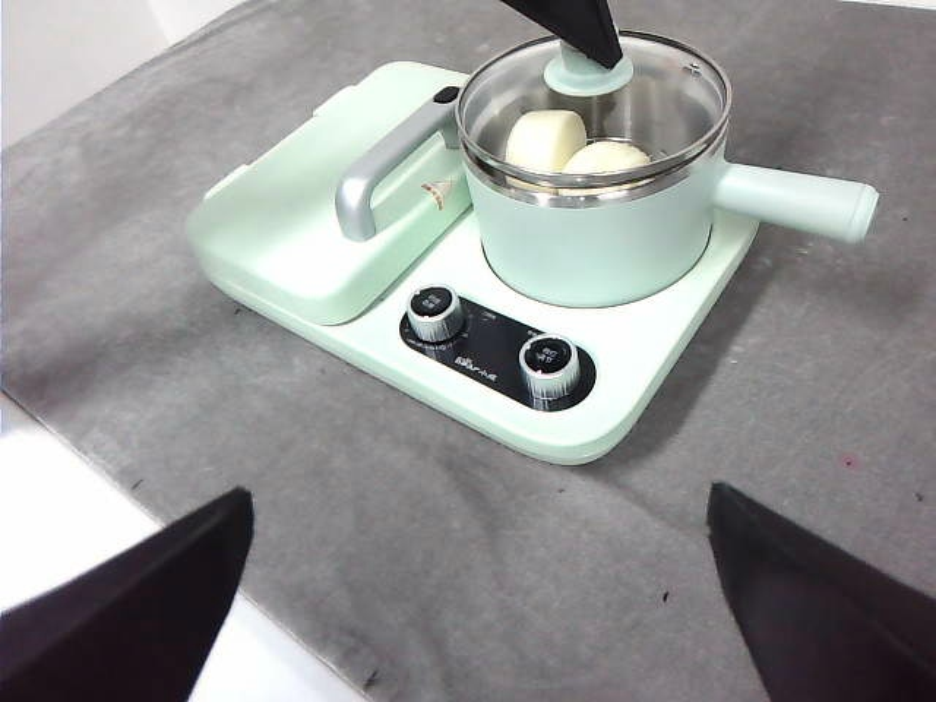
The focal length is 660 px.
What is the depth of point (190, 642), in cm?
10.1
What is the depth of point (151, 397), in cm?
49.7
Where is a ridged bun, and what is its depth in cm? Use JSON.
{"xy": [606, 157], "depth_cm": 39.4}
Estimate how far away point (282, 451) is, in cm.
44.6
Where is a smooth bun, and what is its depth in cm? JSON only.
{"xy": [546, 139], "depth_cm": 40.3}
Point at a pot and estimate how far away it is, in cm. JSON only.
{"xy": [614, 234], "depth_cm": 36.1}
